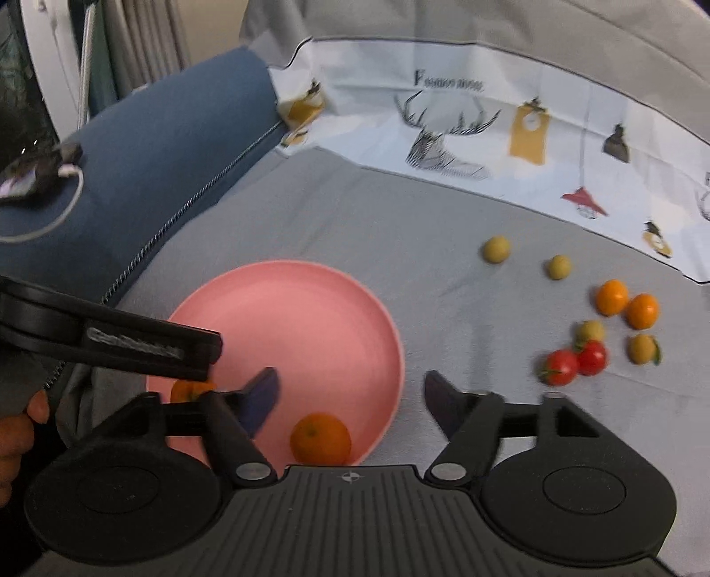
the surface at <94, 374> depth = 226 millimetres
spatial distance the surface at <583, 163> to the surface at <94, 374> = 706 millimetres
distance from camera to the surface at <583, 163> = 420 millimetres
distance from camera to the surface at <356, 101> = 520 millimetres
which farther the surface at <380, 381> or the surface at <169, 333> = the surface at <380, 381>
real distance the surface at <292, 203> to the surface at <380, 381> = 247 millimetres
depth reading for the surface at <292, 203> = 385 millimetres
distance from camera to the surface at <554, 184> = 412 millimetres
